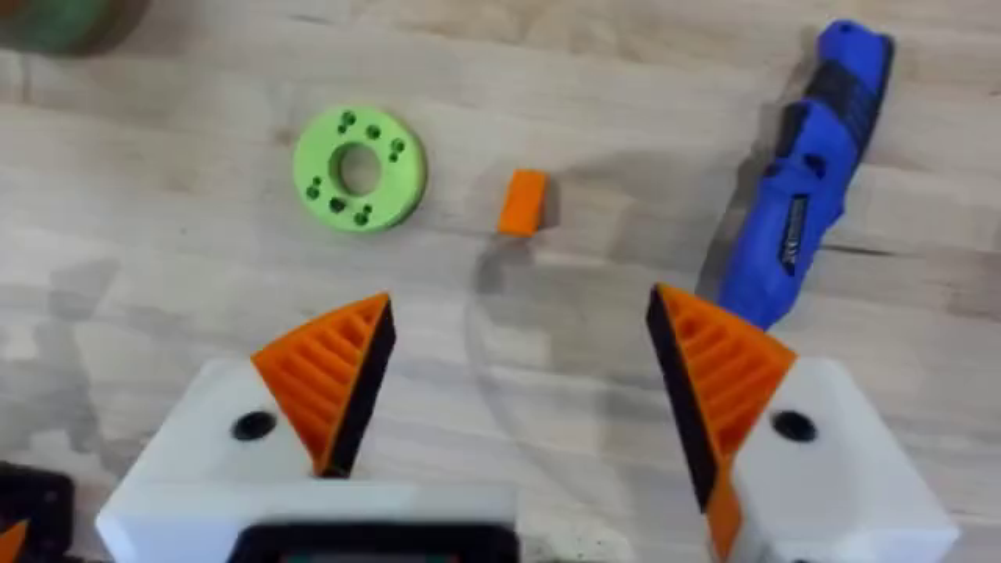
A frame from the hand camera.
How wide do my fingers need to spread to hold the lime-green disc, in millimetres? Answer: About 91 millimeters.
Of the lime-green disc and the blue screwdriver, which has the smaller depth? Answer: The blue screwdriver, I think.
